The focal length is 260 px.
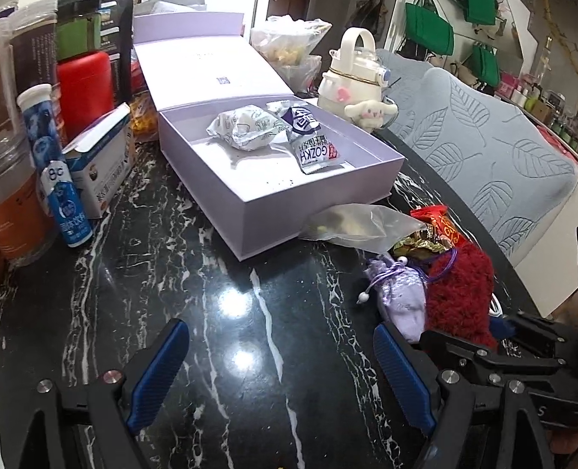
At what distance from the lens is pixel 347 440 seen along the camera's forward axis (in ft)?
0.40

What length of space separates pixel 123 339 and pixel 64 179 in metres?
0.14

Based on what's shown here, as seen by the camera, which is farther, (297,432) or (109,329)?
(109,329)

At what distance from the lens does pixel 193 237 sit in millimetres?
220

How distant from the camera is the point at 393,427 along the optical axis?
5.15 inches

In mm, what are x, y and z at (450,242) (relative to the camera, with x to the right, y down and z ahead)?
(145, 6, 205)

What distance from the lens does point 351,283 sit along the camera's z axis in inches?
8.41

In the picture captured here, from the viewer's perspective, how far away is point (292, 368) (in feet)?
0.51

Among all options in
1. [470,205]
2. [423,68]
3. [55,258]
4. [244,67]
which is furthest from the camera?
[423,68]

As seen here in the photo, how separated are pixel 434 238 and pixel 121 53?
496 millimetres

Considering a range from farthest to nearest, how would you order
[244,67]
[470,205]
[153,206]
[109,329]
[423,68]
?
[423,68] → [470,205] → [244,67] → [153,206] → [109,329]

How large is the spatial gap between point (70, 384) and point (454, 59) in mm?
2805

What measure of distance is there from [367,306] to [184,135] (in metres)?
0.31

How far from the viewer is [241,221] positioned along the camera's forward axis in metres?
0.18

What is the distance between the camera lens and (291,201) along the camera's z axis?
0.672 feet

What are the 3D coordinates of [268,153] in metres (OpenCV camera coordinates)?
(-0.027, -0.109, 0.340)

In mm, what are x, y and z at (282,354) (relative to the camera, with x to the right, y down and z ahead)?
(-4, 79, 162)

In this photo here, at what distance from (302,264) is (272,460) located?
15.4cm

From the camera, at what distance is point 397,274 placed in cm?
18.6

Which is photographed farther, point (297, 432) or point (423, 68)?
point (423, 68)

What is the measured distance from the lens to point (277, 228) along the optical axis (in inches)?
8.48

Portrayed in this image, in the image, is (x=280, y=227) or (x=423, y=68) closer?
(x=280, y=227)

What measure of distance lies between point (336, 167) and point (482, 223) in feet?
1.08
